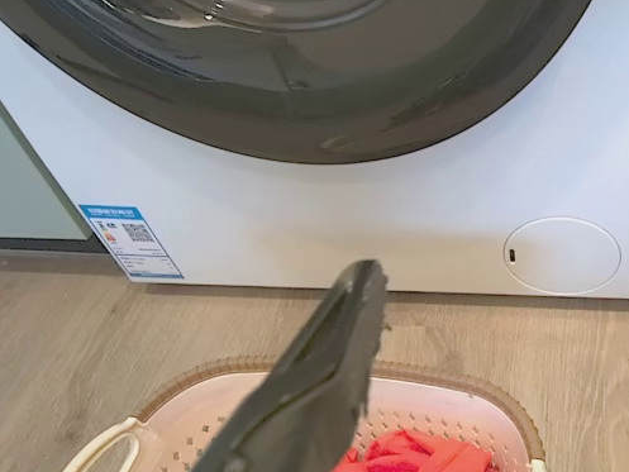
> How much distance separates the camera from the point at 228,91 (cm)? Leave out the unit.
51.0
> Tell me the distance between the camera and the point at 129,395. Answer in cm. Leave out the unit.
73.2
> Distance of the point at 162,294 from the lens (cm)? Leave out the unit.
82.9
